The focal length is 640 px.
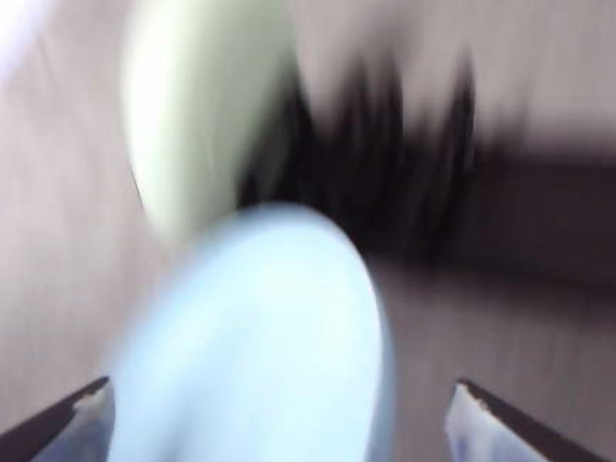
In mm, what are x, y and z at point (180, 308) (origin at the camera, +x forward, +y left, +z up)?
(343, 69, -42)

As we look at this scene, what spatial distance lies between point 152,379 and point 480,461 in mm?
245

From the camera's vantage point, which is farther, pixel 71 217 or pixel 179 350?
pixel 71 217

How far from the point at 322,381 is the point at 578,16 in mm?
386

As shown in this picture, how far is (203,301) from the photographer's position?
33.8 cm

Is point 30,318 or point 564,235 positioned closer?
point 564,235

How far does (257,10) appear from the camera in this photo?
42.3cm

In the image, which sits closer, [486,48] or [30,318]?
[486,48]

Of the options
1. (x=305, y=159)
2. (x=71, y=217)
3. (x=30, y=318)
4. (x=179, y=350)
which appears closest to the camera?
(x=179, y=350)

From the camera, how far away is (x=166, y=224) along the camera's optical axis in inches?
16.13

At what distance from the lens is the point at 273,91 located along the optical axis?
0.475 m

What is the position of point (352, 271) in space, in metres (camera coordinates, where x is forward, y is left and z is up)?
(0.283, -0.020, -0.018)

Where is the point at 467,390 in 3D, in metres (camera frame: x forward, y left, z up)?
(0.124, -0.031, -0.031)

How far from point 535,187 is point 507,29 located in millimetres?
164

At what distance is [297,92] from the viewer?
1.649 ft

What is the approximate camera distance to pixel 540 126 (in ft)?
1.528

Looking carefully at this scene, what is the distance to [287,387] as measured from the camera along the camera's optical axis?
27.5 centimetres

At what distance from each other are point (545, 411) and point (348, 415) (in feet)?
0.561

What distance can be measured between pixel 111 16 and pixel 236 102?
1.552ft

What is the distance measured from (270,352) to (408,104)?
0.998 feet

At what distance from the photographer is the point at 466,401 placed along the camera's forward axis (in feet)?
0.400

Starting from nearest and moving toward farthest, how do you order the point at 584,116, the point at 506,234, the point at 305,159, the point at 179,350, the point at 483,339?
the point at 179,350
the point at 483,339
the point at 506,234
the point at 584,116
the point at 305,159

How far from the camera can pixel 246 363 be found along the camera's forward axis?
0.300m
